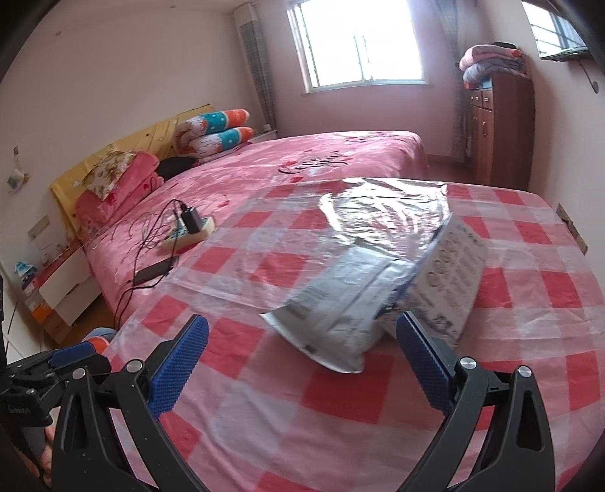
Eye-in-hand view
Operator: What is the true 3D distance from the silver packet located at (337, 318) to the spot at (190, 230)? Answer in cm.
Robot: 55.5cm
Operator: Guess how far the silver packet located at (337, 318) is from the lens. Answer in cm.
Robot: 16.6cm
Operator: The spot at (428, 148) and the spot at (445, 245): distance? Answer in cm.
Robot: 247.2cm
